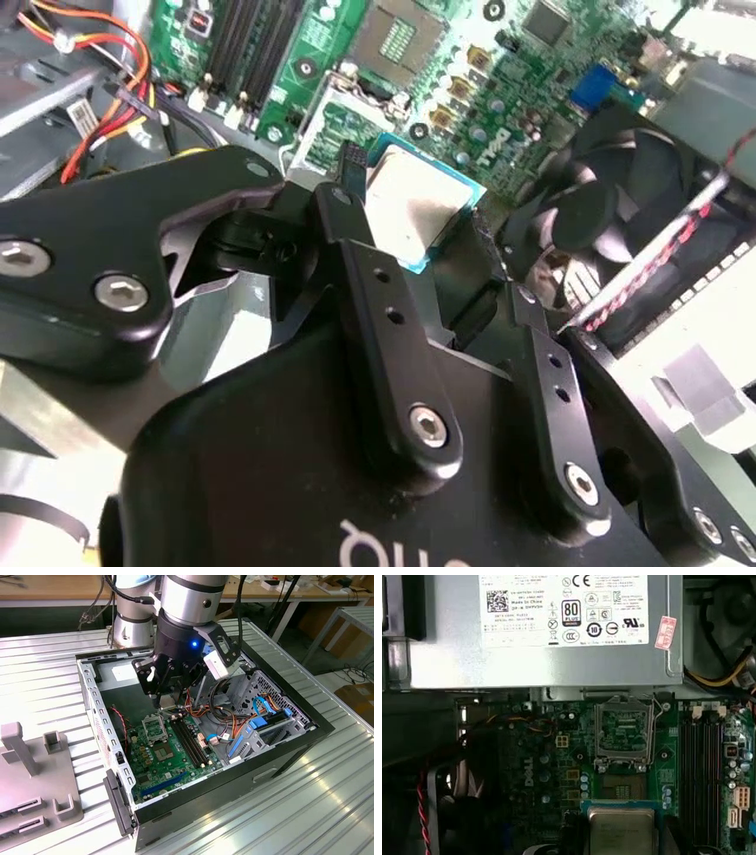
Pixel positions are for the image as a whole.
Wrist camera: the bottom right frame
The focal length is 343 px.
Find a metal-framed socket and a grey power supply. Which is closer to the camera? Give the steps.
Metal-framed socket: at (626, 731), depth ≈ 30.2 cm
Grey power supply: at (550, 602), depth ≈ 15.7 cm
Comparison: 15.7 < 30.2
Answer: grey power supply
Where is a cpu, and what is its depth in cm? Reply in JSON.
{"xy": [621, 841], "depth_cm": 15.6}
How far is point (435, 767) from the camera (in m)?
0.167
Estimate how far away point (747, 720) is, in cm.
30.0
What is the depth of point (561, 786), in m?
0.306
